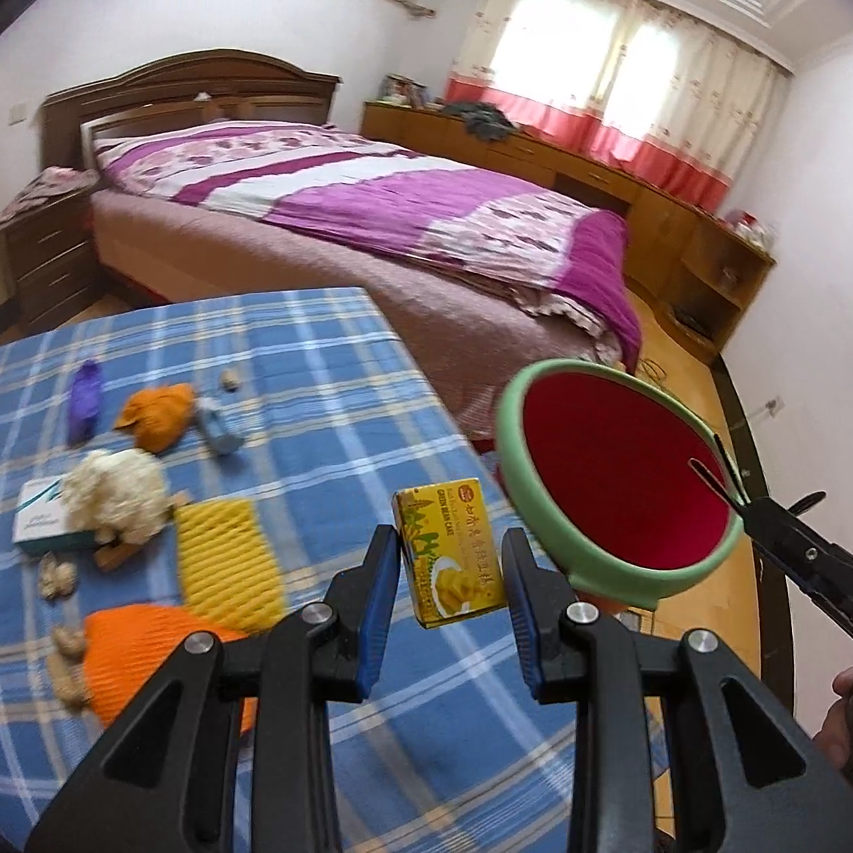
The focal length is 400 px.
Is the small yellow cake box small enough across to fit a 40 mm opening? Return JSON.
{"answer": true}
